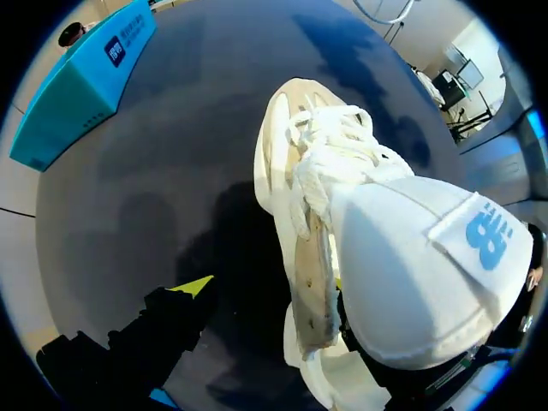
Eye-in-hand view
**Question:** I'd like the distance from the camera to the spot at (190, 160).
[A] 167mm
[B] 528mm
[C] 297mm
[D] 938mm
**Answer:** [A]

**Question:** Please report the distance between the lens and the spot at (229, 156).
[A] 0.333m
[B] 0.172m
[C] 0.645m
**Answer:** [B]

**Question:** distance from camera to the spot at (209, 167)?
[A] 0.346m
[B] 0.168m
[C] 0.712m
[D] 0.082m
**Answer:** [B]

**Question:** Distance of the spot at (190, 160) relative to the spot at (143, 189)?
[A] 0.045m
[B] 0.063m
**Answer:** [B]

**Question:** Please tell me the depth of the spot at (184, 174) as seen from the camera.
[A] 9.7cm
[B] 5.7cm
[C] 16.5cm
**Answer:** [C]

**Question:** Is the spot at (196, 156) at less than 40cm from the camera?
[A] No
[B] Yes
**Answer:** [B]

